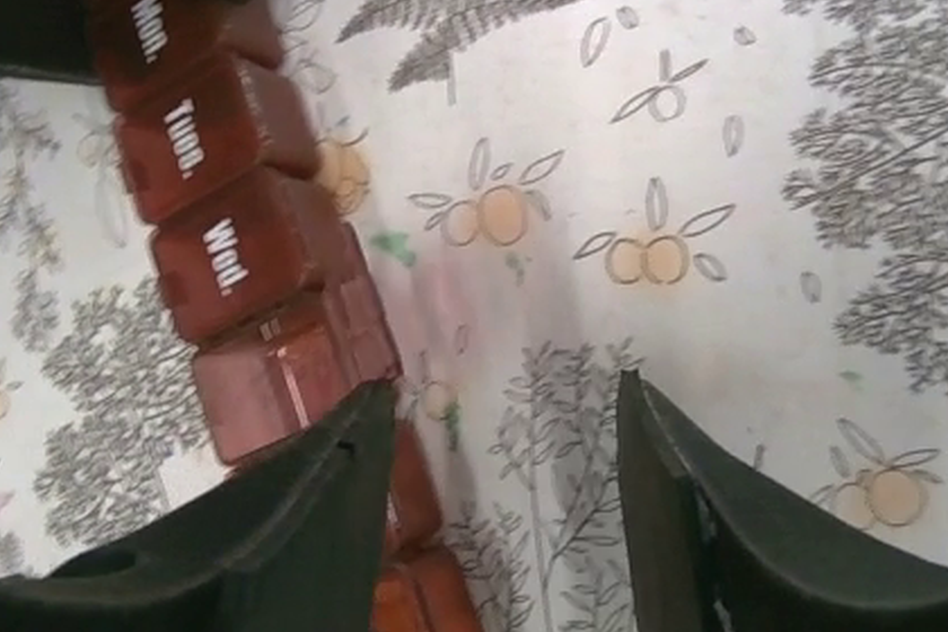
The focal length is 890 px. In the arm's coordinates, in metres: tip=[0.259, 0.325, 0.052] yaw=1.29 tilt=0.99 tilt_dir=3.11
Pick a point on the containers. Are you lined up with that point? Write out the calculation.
Containers: at (231, 222)
Spot straight below the gripper: (571, 389)
Error right in the image: about -0.069 m
Error up in the image: about 0.035 m
Image right, in the arm's axes = (cos(yaw), sin(yaw)) = (cos(1.29), sin(1.29)) = (0.277, 0.961)
Image up, in the arm's axes = (-sin(yaw), cos(yaw)) = (-0.961, 0.277)
Move = error right * image right + error up * image up = -0.069 * (0.277, 0.961) + 0.035 * (-0.961, 0.277) = (-0.053, -0.057) m
Goal = tip + move = (0.259, 0.325) + (-0.053, -0.057) = (0.206, 0.268) m
Length of the move = sqrt((-0.053)^2 + (-0.057)^2) = 0.078 m
Lined up (within 0.02 m)? 0.078 >= 0.02, so no
